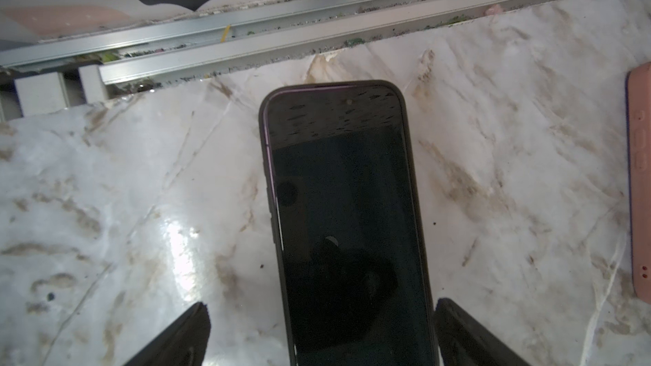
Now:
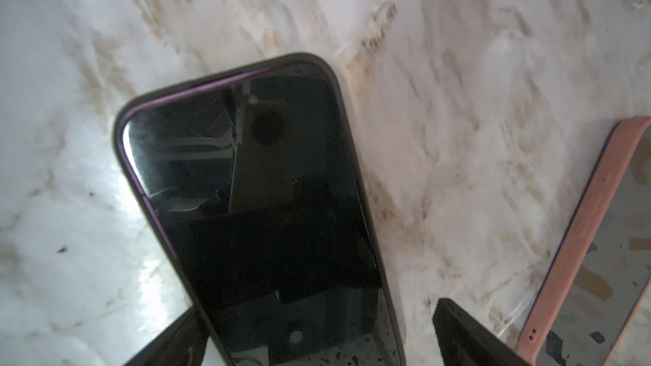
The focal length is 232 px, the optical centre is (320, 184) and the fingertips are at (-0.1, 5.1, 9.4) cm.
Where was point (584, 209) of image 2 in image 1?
[635, 146]
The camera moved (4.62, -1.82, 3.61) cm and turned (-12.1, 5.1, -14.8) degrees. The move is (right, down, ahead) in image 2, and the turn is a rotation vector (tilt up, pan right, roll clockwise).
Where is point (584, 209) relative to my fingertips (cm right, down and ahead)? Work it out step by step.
In image 1: (635, 146)
Lens distortion: small, but non-square pixels can throw off triangulation
Depth ≈ 13.2 cm
Right of the camera = (x - centre x) * depth / focal length = (584 - 320) * 13.2 / 232 = 15.0 cm
Down from the camera = (y - centre y) * depth / focal length = (209 - 184) * 13.2 / 232 = 1.4 cm
Offset = (right, down, depth) - fingertips = (15.0, 1.4, 13.2) - (-0.1, 5.1, 9.4) = (15.1, -3.7, 3.8) cm
If I closed now, would that point be between the fingertips? no
